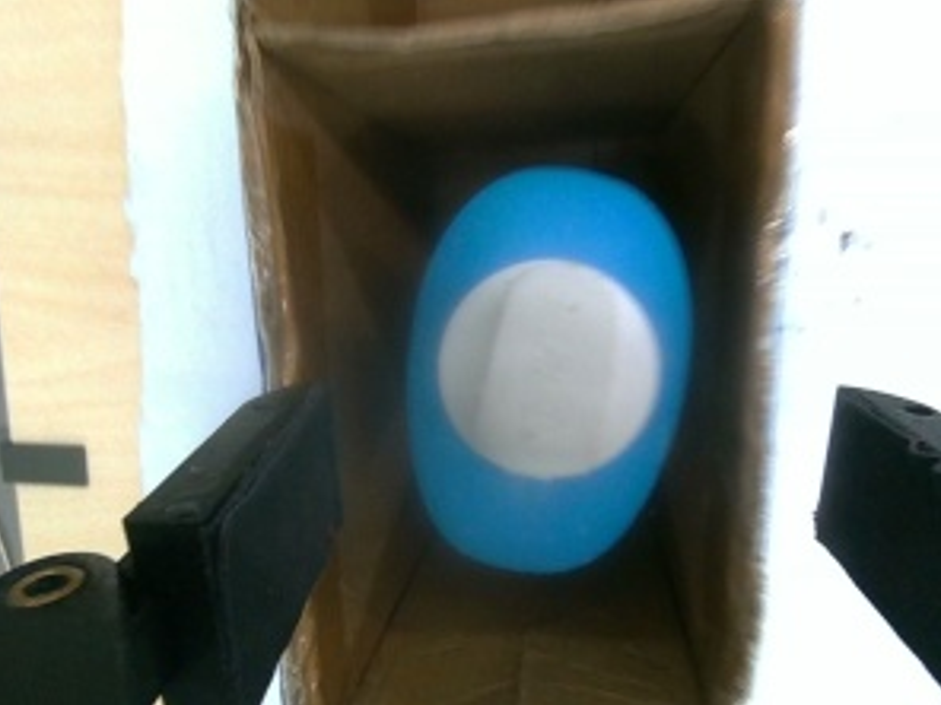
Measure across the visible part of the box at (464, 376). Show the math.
Actual size ≈ 9.7 cm
Edge pixels: (271, 376), (767, 376)
Size in the image = 767 − 271 = 496 px
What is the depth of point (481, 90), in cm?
16.5
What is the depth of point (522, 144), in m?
0.26
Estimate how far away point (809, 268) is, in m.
0.28
